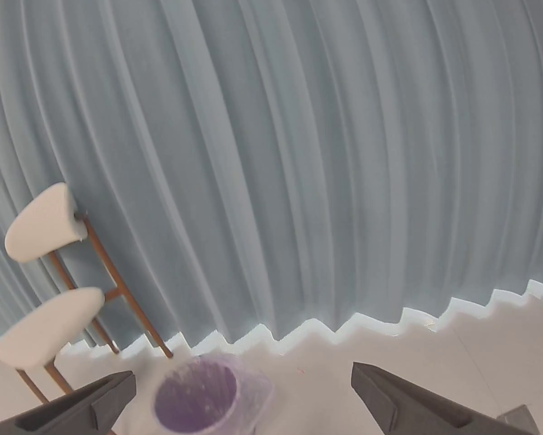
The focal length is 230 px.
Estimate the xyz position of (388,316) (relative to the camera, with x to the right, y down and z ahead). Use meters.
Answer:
(0.452, 0.358, 0.796)

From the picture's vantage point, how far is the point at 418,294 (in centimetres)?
75.6

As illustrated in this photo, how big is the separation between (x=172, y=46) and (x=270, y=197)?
0.490 m

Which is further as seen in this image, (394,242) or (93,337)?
(93,337)

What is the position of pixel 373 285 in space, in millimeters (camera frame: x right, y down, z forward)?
(355, 223, 754)

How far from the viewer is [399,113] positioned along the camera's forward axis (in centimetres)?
56.2

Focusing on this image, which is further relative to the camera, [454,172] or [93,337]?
[93,337]

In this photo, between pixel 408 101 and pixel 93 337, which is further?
pixel 93 337

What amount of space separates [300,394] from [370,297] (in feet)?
1.339

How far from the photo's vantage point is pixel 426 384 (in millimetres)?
531

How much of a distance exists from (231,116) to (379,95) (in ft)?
1.228

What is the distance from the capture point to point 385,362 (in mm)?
643

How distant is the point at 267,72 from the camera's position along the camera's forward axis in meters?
0.534

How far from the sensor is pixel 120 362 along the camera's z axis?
0.738m

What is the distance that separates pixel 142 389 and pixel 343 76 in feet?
3.779

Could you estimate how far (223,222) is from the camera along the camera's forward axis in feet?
2.460

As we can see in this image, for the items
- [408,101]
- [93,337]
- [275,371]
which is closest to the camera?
[408,101]

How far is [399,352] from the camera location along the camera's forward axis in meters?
0.668

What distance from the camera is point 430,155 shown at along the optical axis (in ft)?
1.941

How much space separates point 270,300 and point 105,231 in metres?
0.632

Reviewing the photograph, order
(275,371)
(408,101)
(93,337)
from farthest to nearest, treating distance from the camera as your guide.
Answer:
(93,337) > (275,371) > (408,101)

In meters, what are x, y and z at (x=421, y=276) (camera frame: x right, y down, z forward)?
(0.527, 0.185, 0.731)

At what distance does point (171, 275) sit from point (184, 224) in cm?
23.6
